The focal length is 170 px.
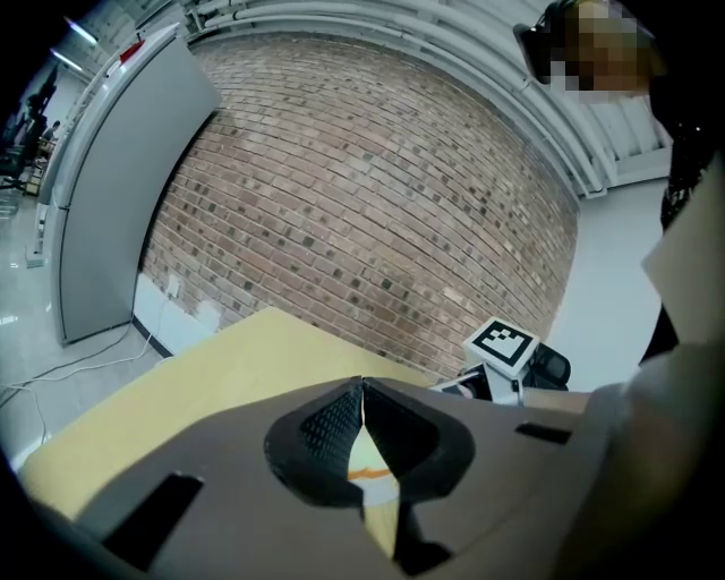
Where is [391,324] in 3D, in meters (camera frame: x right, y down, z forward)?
(0.135, 0.161, 0.787)

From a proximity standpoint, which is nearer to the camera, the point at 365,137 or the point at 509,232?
the point at 365,137

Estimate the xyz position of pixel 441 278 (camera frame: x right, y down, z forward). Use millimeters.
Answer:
(379, -59, 781)

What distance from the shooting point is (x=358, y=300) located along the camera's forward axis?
0.760 metres

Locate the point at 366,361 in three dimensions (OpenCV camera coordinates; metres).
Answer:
(0.012, 0.224, 0.510)

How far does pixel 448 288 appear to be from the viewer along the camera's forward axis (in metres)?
0.790

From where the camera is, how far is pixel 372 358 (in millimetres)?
557

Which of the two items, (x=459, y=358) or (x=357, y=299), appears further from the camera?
(x=459, y=358)

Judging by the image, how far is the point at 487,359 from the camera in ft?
0.498

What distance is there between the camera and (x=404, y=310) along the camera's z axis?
784mm

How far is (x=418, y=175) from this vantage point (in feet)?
2.352

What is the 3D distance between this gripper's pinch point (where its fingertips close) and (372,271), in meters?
0.655

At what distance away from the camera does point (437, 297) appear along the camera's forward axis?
2.593 ft

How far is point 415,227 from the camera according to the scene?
0.743 m

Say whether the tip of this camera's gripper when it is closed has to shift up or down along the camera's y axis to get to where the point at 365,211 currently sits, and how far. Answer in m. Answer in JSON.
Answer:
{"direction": "up", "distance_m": 0.405}

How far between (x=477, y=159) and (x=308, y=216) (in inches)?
39.16

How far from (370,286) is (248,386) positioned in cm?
60.8

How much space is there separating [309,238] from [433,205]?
598mm

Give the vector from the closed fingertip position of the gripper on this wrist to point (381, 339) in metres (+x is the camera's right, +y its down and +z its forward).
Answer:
(0.080, 0.180, 0.682)

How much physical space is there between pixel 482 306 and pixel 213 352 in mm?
1080

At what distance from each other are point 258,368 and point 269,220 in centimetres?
67.5

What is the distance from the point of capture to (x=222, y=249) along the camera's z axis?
27.06 inches

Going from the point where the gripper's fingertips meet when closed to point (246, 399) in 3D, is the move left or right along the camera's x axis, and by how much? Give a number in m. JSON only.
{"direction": "left", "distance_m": 0.171}

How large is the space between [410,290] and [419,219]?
13.28 inches

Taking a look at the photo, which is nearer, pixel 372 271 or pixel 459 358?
pixel 372 271
